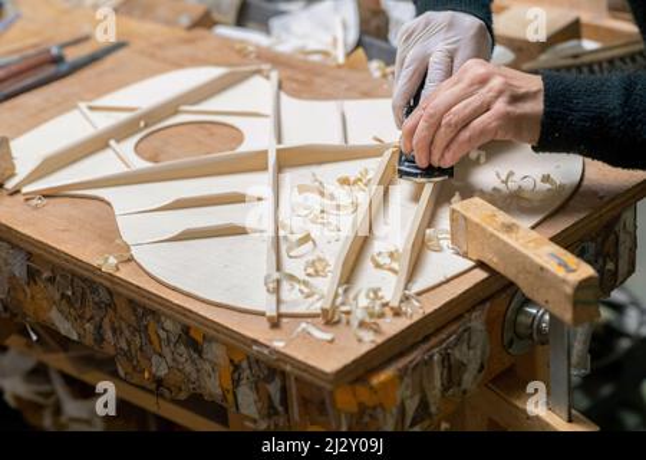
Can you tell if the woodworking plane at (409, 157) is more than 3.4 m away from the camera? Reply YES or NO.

NO

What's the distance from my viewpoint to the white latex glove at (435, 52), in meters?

1.504

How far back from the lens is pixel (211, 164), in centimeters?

152.6

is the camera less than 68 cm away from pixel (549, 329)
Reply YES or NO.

NO

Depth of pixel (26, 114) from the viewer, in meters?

1.705

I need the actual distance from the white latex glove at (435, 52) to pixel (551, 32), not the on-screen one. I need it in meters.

0.371

